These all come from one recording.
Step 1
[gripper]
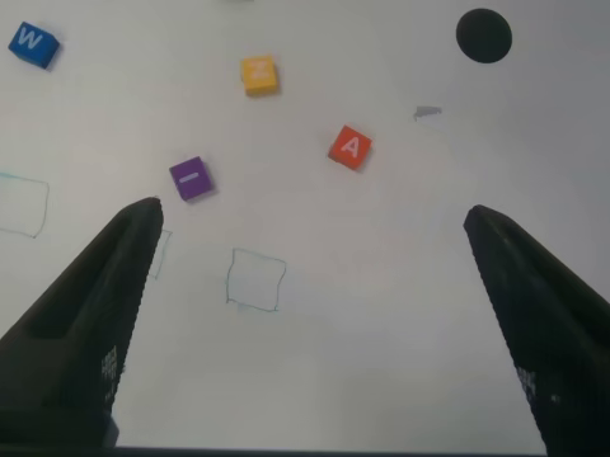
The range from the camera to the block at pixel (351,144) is 0.386 metres.
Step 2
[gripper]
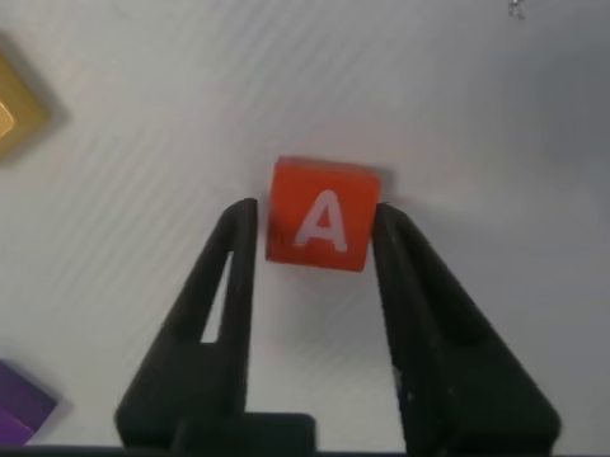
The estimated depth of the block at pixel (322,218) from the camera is 0.119 metres.
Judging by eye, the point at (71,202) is 0.132 metres from the camera.
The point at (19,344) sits 0.150 metres from the camera.
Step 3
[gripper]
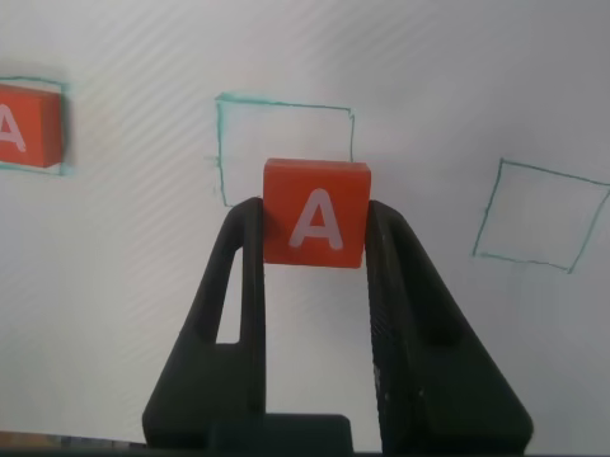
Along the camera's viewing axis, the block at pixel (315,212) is 0.118 metres out.
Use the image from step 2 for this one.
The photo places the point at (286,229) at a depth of 0.121 metres.
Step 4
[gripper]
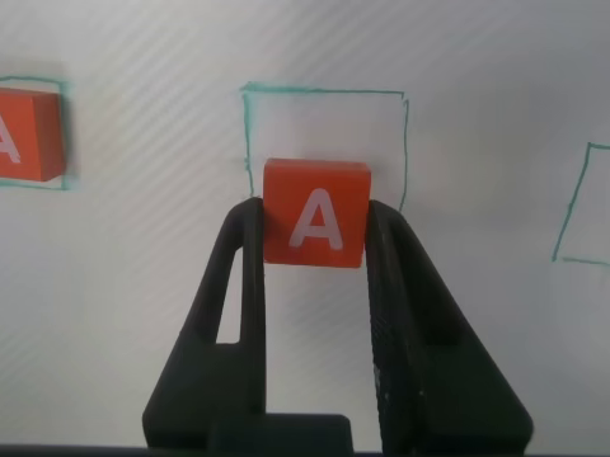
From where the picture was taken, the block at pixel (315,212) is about 0.118 metres away.
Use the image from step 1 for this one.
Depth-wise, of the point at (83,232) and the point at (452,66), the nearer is the point at (83,232).
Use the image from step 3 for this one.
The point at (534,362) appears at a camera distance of 0.222 metres.
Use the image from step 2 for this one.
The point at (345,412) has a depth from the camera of 0.162 metres.
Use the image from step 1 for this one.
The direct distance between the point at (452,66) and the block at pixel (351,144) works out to 0.140 metres.
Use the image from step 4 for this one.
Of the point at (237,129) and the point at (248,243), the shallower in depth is the point at (248,243).
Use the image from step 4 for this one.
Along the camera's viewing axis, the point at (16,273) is 0.169 metres out.
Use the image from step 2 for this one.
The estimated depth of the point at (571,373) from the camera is 0.157 metres.
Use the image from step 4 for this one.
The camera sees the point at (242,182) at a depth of 0.155 metres.
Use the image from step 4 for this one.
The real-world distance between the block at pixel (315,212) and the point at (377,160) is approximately 0.046 metres.
